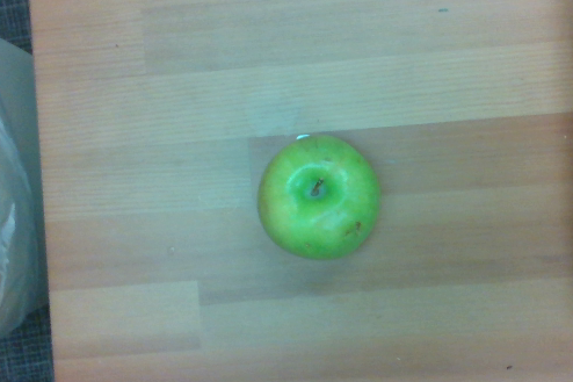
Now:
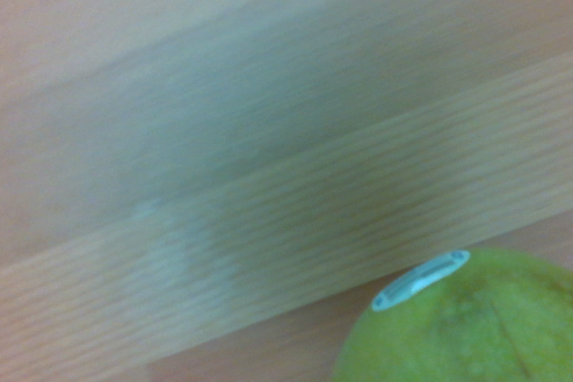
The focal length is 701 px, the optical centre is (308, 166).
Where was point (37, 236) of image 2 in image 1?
[214, 75]
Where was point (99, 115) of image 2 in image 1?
[256, 31]
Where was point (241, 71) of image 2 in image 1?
[321, 29]
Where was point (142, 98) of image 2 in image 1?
[276, 29]
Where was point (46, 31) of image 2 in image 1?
out of view
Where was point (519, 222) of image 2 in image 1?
[419, 126]
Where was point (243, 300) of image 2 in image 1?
[292, 126]
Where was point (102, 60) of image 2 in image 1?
[265, 9]
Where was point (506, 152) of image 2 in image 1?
[422, 94]
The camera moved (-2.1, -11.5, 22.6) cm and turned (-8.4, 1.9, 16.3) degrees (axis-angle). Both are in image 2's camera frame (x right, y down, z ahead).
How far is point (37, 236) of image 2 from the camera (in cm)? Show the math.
Match in image 1: (214, 75)
Lens distortion: small
Without the rotation = (214, 75) rotated by (8.4, -1.9, -16.3) degrees = (150, 3)
Shift in y = 3 − 236 = -233 px
Pixels from centre = 3 − 166 = -163 px
Depth = (focal length × move down − pixels from centre × move ahead) ÷ shift = (701 × (-11.5) − (-163) × 22.6) ÷ (-233) = (-8061.5 − (-3683.8)) ÷ (-233) = -4377.7 ÷ (-233) = 18.8 cm
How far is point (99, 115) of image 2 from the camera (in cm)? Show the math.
Match in image 1: (256, 31)
Lens distortion: small
Without the rotation = (256, 31) rotated by (8.4, -1.9, -16.3) degrees = (178, -54)
Shift in y = -54 − 115 = -169 px
Pixels from centre = -54 − 166 = -220 px
Depth = (focal length × move down − pixels from centre × move ahead) ÷ shift = (701 × (-11.5) − (-220) × 22.6) ÷ (-169) = (-8061.5 − (-4972)) ÷ (-169) = -3089.5 ÷ (-169) = 18.3 cm
